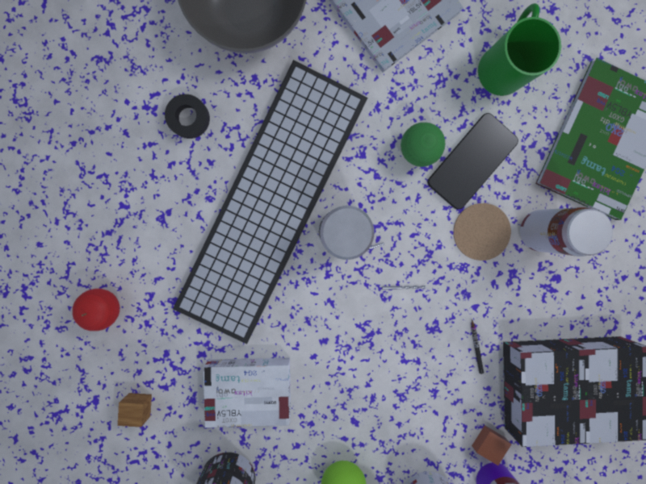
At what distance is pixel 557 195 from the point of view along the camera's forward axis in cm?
68.3

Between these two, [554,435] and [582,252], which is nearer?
[582,252]

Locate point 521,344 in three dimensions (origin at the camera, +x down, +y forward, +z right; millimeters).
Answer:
(165, 670, 317)

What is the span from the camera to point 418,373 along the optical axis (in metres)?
0.69

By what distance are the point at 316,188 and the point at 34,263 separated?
1.520ft

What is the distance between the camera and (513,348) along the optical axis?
656 millimetres

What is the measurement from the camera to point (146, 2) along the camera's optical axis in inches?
25.59

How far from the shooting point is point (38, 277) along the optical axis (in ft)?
2.18

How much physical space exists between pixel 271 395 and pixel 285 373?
0.04 metres

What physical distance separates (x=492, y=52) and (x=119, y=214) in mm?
621

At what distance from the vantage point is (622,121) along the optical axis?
2.187 ft

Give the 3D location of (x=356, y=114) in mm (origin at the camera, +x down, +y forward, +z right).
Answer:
(-199, 653, 52)

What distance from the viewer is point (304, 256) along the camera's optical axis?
2.215 feet

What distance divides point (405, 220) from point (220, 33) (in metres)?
0.41

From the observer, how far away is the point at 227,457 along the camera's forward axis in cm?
66.4

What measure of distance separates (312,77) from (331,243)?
27.0cm

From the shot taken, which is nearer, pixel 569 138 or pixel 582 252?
pixel 582 252

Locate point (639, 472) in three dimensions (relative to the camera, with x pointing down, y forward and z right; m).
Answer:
(0.390, 0.708, 0.535)

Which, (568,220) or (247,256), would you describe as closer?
(568,220)

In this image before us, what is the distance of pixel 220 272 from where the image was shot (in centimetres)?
65.6

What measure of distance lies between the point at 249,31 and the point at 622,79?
59.4 cm
